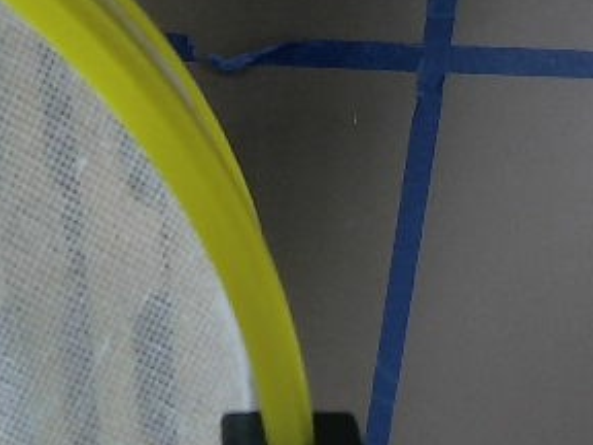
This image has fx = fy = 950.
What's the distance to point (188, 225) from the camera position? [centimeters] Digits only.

16.2

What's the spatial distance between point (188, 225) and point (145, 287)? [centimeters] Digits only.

1.7

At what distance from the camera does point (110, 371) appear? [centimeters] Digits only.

18.2

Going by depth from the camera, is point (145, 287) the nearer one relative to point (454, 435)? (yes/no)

yes

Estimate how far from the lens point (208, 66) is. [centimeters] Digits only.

32.0

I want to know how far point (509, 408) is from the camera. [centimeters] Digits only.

40.1

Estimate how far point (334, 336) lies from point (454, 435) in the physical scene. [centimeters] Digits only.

7.0

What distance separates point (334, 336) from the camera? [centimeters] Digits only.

37.4

